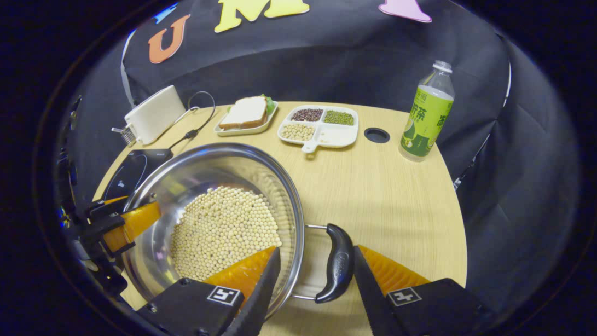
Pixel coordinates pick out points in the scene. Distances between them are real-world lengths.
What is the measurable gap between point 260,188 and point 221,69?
60.2 centimetres

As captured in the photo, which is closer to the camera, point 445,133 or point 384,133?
point 384,133

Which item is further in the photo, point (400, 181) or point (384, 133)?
point (384, 133)

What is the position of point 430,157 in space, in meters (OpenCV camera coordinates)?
(0.259, -0.029, 0.276)

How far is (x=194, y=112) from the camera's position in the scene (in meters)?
0.58

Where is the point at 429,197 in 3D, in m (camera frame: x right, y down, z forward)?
(0.204, 0.049, 0.215)

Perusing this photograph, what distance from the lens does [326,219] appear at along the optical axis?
0.727 ft

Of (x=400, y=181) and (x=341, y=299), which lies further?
(x=400, y=181)

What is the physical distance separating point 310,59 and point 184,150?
18.86 inches

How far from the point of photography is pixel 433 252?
15.4 centimetres

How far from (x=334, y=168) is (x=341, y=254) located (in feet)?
0.63

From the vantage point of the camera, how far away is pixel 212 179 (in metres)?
0.25

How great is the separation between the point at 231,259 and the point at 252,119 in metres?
0.32

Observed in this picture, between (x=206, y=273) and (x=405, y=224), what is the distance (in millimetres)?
280

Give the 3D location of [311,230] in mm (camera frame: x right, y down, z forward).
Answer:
(15, 92, 213)

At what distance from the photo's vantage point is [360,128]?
0.36 meters

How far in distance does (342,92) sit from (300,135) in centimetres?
32.4

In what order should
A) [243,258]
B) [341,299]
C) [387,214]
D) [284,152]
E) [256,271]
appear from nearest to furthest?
[256,271] → [341,299] → [243,258] → [387,214] → [284,152]

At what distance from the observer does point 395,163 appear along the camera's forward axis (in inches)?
10.90

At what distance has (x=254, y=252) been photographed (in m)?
0.19

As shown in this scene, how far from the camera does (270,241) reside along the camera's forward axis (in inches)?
7.61

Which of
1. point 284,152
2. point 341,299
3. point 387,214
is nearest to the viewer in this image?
point 341,299

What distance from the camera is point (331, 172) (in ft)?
0.92
